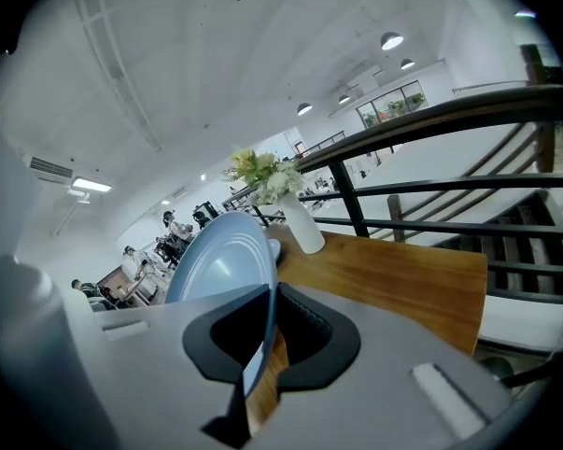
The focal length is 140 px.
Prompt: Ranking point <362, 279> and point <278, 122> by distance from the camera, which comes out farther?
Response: point <278, 122>

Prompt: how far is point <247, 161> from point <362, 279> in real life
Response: 443 mm

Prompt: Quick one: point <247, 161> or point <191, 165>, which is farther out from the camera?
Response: point <191, 165>

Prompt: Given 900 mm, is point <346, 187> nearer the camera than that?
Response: yes

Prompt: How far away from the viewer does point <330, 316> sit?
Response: 64 mm

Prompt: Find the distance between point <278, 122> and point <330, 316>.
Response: 5571 mm

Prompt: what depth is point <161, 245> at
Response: 3096 mm

